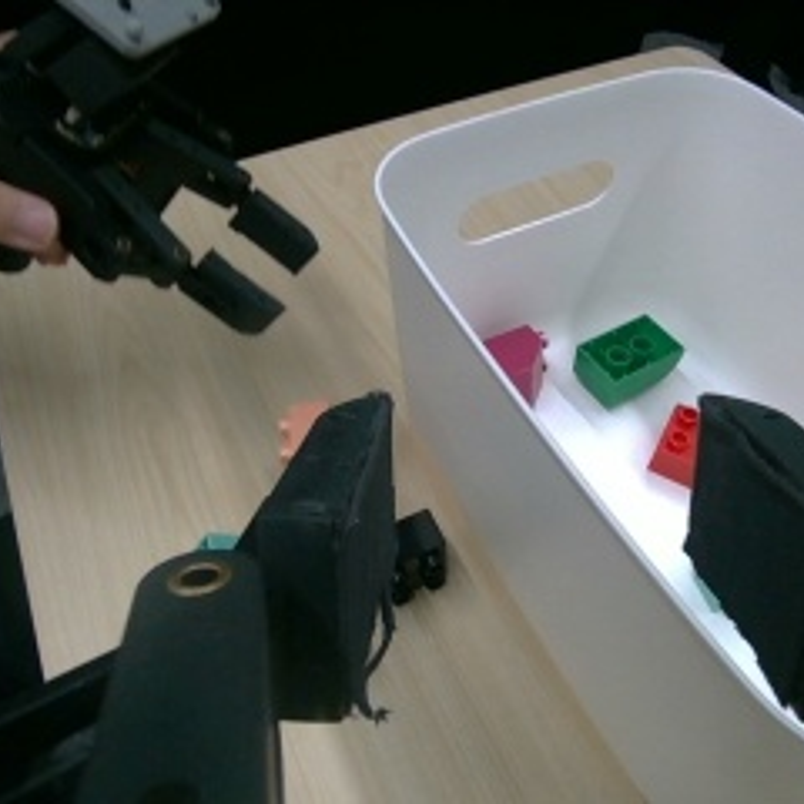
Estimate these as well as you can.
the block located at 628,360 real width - 3.8 cm.
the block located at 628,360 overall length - 5.4 cm.
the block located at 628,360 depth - 37.3 cm.
